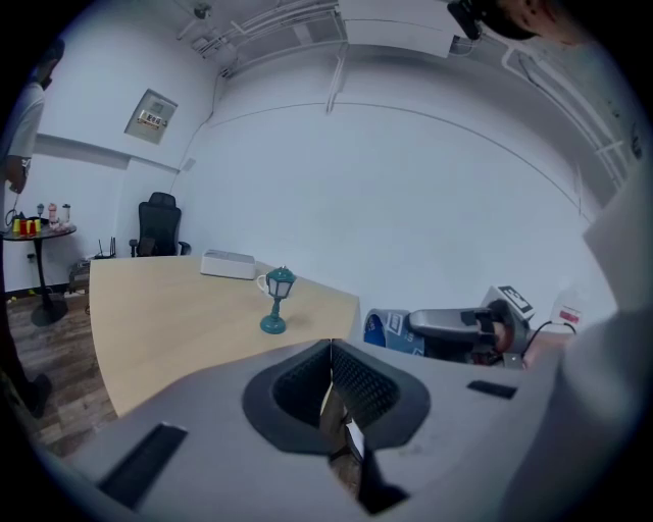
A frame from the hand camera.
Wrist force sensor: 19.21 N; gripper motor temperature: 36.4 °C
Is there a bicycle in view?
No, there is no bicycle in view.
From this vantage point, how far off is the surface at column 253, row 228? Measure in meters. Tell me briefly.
Maybe 1.142m.
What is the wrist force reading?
The wrist force sensor reads 19.21 N.
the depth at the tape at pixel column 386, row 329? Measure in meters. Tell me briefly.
0.162m from the camera.
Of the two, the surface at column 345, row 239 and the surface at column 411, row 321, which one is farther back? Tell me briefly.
the surface at column 345, row 239
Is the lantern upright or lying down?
The lantern is standing upright.
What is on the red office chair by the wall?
The office chair by the wall is black, not red, and nothing can be seen on its seat.
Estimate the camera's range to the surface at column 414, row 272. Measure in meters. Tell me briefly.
Approximately 0.862m.
